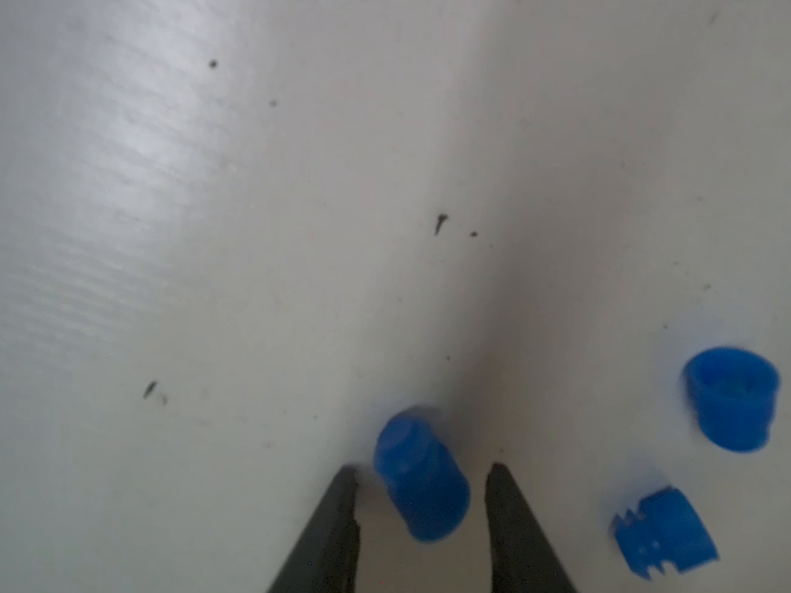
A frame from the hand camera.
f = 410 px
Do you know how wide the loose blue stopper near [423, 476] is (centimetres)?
Close to 1.6 cm.
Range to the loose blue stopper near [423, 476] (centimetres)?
Close to 8.4 cm.
